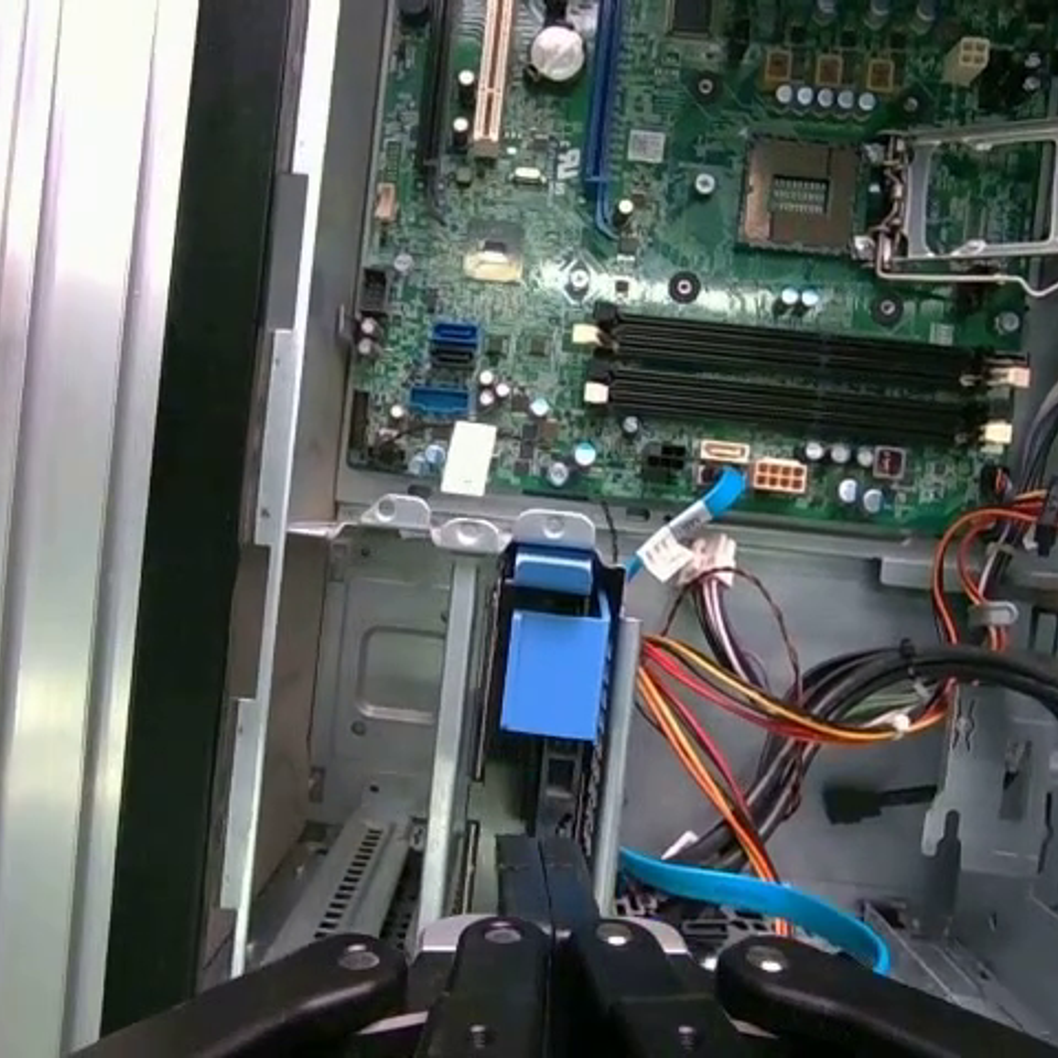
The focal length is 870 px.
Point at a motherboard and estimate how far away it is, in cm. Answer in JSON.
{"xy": [688, 241], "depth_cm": 33.0}
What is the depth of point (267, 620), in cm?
18.4
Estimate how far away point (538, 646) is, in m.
0.190
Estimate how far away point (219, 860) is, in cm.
18.2
